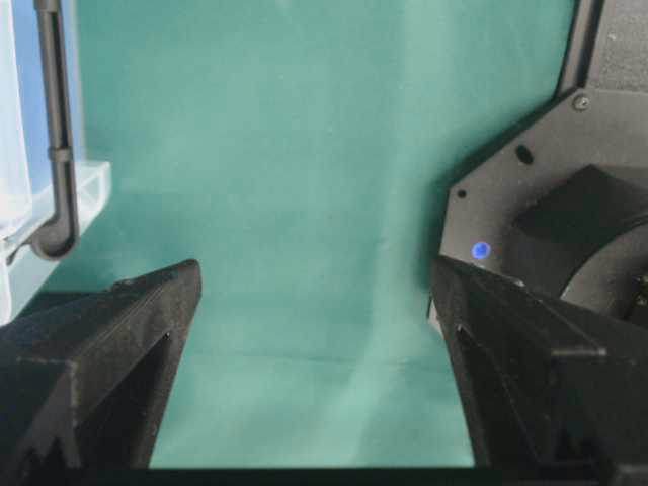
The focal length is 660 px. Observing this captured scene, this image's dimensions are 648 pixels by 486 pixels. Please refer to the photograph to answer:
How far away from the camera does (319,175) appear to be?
15.09 inches

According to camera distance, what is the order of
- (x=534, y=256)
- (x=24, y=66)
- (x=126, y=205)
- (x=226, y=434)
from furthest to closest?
1. (x=226, y=434)
2. (x=126, y=205)
3. (x=534, y=256)
4. (x=24, y=66)

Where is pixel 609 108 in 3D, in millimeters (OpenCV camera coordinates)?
(157, -78, 357)

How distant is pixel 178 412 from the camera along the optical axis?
446mm

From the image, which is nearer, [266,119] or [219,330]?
[266,119]

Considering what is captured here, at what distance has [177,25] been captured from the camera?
0.350 metres

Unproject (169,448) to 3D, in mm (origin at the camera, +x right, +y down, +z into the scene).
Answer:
(-104, 136, 456)

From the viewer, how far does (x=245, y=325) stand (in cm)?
42.1

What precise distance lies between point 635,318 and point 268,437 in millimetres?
251

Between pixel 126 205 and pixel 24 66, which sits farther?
pixel 126 205

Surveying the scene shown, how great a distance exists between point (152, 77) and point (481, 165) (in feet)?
0.615

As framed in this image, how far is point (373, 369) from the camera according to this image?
0.434m

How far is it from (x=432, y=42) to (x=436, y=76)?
0.019m

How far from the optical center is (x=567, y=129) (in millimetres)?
358

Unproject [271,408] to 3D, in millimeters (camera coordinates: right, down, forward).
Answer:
(-32, 106, 445)

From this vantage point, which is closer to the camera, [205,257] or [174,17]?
[174,17]

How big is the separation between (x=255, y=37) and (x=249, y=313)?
0.167 m

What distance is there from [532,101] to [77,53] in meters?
0.251

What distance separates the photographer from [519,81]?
364 millimetres

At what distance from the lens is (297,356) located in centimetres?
43.0

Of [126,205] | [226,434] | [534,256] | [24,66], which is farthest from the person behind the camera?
[226,434]

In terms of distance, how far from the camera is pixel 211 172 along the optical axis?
38.2 centimetres

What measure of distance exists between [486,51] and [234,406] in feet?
0.900
